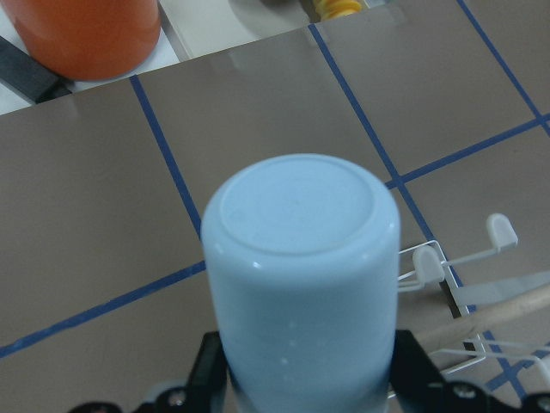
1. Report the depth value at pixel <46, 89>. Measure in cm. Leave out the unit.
48.7
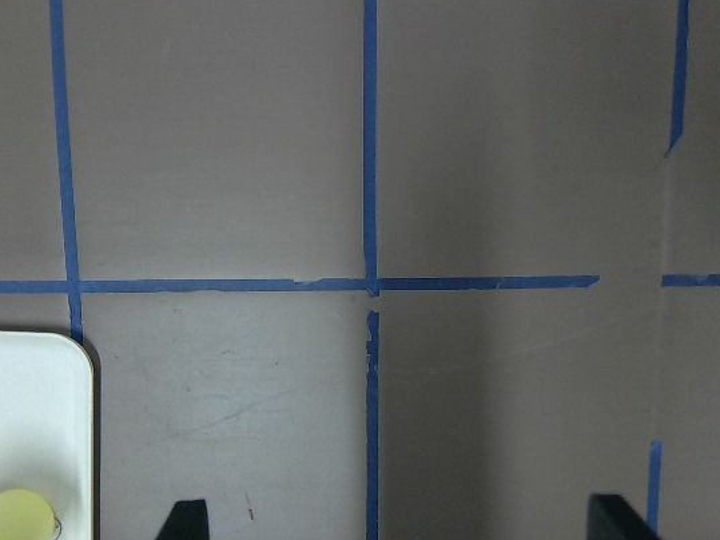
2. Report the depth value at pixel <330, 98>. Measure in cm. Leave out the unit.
49.1
